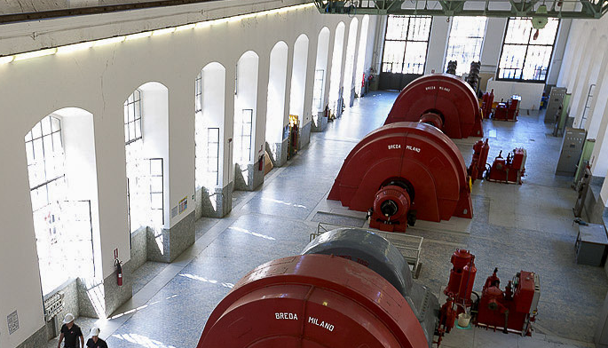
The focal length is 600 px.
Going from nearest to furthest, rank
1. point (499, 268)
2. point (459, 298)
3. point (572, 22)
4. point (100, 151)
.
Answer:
point (100, 151) → point (459, 298) → point (499, 268) → point (572, 22)

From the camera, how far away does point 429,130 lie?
1530cm

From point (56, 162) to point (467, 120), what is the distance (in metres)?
15.4

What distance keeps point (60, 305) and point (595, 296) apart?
10430 millimetres

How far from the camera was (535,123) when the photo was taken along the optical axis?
2923 centimetres

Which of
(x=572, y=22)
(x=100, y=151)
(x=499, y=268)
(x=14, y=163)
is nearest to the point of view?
(x=14, y=163)

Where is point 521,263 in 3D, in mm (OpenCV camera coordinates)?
(4633, 2034, 14606)

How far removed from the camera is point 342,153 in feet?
74.1

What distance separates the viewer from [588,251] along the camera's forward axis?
48.3 feet

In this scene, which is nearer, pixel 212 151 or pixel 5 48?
pixel 5 48

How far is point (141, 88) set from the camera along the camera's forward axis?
40.2ft

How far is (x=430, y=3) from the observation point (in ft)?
116

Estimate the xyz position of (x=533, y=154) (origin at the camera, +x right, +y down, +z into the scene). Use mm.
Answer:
(7897, -621, 23954)

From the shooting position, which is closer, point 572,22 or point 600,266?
point 600,266

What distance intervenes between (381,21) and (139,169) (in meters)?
25.0

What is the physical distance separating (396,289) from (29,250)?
5.34 meters

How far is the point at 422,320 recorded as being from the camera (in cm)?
1086

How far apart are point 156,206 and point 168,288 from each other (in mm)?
1970

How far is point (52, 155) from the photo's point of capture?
9.72 m

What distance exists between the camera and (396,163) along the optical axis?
14.6 m

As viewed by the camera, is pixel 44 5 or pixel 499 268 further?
pixel 499 268

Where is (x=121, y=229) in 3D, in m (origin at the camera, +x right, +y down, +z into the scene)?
(-3.54, 1.07, 11.12)

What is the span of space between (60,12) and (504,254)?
11.2m
